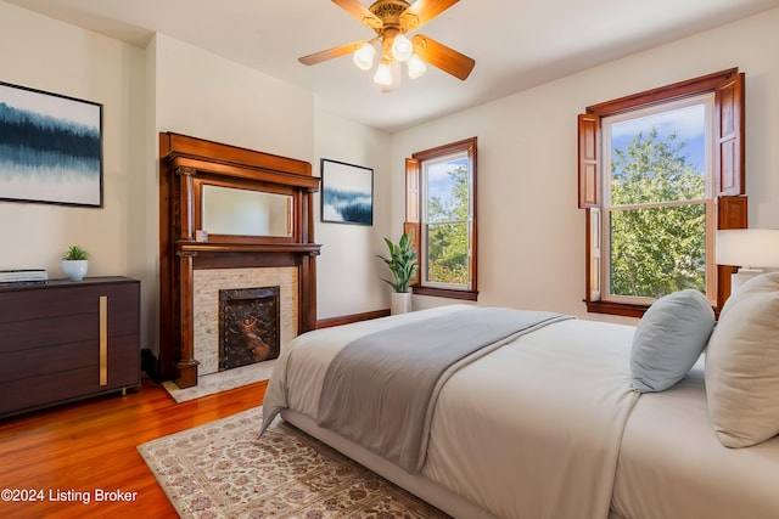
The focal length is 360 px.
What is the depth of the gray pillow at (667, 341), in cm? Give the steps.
Opposite edges: (694, 289), (641, 393)
True size ≈ 40.7 cm
Apparent size = √((694 - 641)² + (393 - 289)²) = 117 px
Distance from the camera = focal length · true size / apparent size = 360 · 40.7 / 117 = 125.2 cm
